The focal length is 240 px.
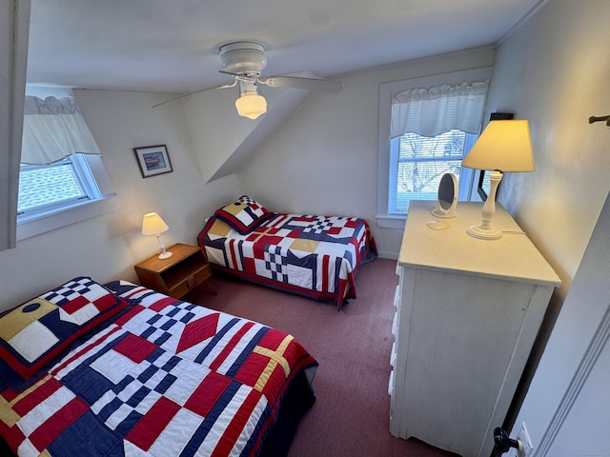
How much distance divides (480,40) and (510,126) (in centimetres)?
139

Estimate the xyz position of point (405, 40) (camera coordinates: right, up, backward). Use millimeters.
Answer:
(640, 1199, -1550)

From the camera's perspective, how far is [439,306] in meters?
0.99

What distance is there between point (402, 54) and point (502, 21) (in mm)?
674

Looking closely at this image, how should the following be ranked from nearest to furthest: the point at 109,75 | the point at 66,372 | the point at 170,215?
the point at 66,372 → the point at 109,75 → the point at 170,215

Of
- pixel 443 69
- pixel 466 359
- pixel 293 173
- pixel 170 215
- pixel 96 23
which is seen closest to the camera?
pixel 96 23

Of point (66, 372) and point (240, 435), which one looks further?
point (66, 372)

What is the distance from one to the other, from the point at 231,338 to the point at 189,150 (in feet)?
7.32

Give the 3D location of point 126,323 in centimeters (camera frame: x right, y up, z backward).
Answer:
(-117, -62, -159)

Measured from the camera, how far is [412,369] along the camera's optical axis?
1.16 m

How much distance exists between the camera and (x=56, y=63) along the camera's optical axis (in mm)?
1228

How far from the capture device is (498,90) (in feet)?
6.00

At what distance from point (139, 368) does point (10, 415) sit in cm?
53

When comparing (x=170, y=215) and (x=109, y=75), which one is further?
(x=170, y=215)

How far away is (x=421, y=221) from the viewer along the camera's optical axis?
1298mm

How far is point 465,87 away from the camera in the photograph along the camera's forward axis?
211cm

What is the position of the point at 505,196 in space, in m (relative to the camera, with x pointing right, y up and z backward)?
(1.26, 0.20, -1.53)

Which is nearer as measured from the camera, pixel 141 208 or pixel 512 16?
pixel 512 16

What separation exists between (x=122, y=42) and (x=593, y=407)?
1815 mm

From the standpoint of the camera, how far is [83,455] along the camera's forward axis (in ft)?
3.11

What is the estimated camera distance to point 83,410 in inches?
43.6

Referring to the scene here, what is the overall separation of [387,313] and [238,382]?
1.51 meters

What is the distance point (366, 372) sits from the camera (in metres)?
1.73
